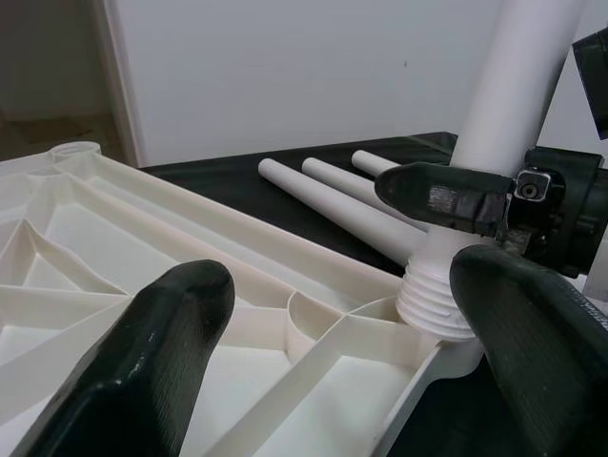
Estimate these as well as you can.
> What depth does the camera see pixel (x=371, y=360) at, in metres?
0.227 m.
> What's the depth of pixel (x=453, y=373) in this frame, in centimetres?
22.4 cm.
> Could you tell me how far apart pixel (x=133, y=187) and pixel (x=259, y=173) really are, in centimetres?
16.9 cm.
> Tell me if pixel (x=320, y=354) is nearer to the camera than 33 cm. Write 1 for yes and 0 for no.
1
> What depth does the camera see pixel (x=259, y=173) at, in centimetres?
53.3 cm.
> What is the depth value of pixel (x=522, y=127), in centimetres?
17.2 cm.
